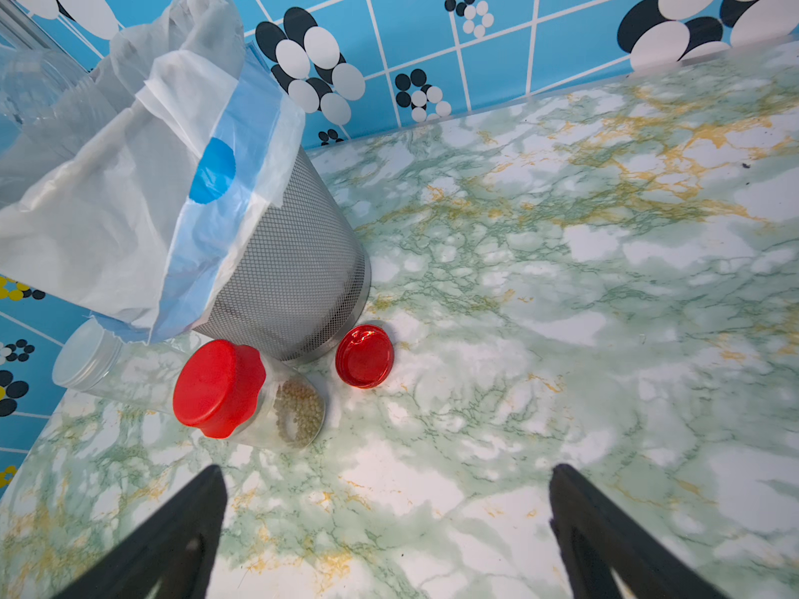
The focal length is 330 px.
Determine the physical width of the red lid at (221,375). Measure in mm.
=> around 68 mm
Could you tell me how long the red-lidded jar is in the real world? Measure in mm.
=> around 137 mm
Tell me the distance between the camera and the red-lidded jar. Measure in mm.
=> around 260 mm
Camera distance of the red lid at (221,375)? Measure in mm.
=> around 258 mm
